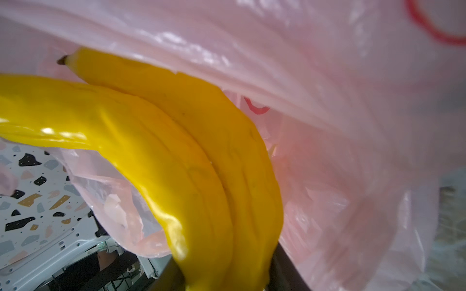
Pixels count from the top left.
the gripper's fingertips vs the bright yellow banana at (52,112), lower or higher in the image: Lower.
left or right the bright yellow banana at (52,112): Left.
